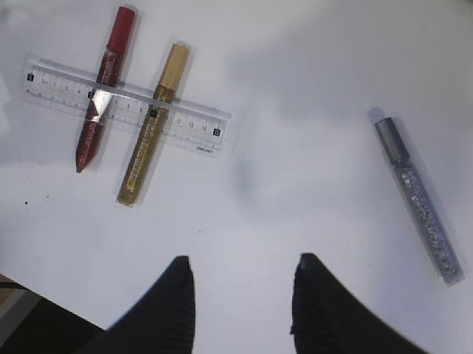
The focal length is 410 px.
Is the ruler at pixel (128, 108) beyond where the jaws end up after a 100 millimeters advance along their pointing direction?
yes

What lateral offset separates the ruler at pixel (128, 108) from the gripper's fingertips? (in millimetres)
83 to the left

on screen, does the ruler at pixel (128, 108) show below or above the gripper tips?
above

